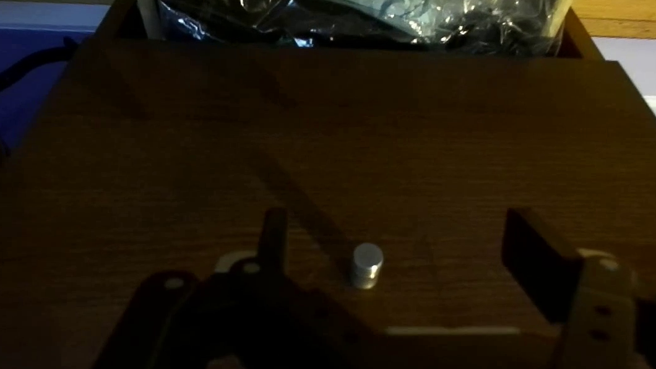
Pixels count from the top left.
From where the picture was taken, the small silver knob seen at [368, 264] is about 176 mm away.
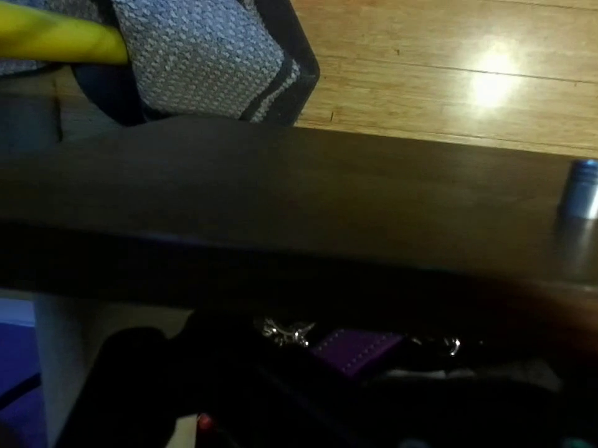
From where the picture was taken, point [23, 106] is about 1053 mm away.
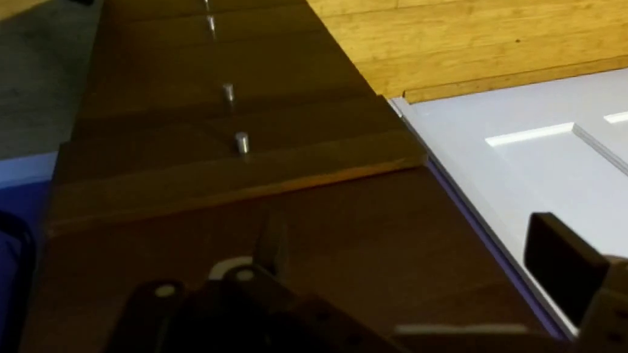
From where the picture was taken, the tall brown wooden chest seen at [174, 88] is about 546 mm away.
